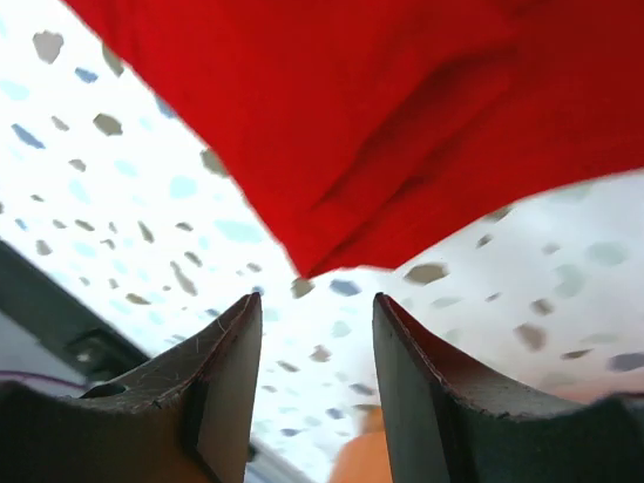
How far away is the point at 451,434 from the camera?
61 millimetres

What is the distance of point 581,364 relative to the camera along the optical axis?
0.22 meters

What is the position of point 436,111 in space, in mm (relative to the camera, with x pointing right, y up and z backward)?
(38, 43, -153)

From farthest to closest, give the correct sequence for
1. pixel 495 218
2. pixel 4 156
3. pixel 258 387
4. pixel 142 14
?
pixel 258 387, pixel 4 156, pixel 495 218, pixel 142 14

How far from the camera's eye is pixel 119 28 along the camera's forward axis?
0.16 metres

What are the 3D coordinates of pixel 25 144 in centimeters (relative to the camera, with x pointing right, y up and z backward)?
(-16.2, 5.3, -24.9)

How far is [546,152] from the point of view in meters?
0.16

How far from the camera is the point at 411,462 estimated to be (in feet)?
0.29

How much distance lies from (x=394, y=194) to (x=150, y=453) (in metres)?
0.15

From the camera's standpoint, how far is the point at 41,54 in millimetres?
202

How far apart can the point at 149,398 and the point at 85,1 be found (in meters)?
0.14

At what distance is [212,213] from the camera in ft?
0.78

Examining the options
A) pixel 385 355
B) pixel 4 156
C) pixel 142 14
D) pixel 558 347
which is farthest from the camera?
pixel 4 156

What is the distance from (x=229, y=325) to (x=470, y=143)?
0.350ft

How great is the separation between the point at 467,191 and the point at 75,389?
447 millimetres

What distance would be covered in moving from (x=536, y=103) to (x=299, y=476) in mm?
439

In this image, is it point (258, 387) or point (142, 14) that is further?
point (258, 387)

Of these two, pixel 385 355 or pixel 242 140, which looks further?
pixel 242 140

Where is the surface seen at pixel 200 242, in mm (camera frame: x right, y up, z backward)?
(-68, 0, -256)

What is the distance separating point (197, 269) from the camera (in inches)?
10.85

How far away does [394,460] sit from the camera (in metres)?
0.11

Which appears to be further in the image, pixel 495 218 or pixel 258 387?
pixel 258 387

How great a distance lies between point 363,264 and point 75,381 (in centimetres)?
38.9
